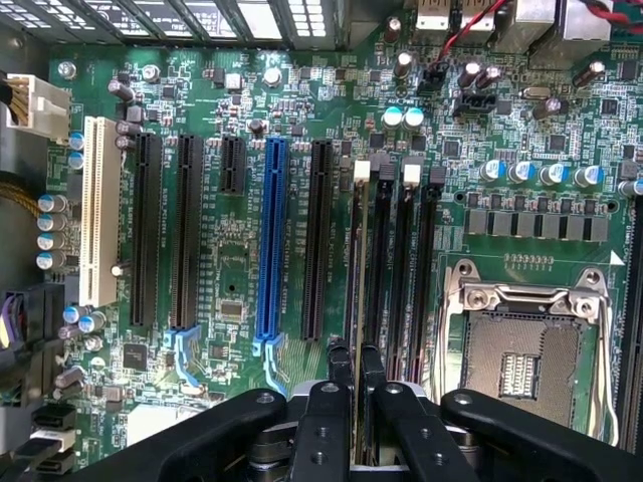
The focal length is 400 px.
**Question:** What's the camera-distance offset of the white latch at 362,171 beyond the point at 313,455?
1. 15cm
2. 8cm
3. 27cm
4. 5cm
**Answer:** 2

**Question:** Camera-to-motherboard at 231,271 range?
1. 7cm
2. 11cm
3. 19cm
**Answer:** 3

**Question:** Quick sanity check: the empty processor socket at 522,341 more than 10cm out from the camera?
1. Yes
2. No
**Answer:** 1

**Question:** i need the depth for the point at 464,366
1. 18cm
2. 6cm
3. 11cm
4. 4cm
**Answer:** 1

